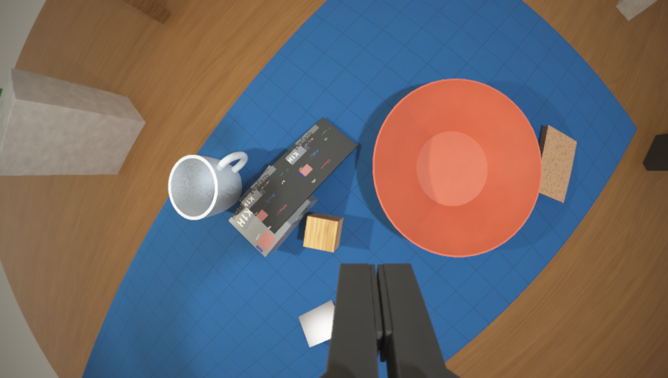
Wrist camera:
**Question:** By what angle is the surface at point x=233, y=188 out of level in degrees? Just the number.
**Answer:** 84

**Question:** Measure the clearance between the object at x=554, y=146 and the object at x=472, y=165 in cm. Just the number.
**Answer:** 4

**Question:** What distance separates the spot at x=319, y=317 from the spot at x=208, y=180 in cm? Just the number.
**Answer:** 28

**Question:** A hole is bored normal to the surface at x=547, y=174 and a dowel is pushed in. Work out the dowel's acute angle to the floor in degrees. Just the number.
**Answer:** 76

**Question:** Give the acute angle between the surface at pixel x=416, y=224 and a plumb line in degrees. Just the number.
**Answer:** 42

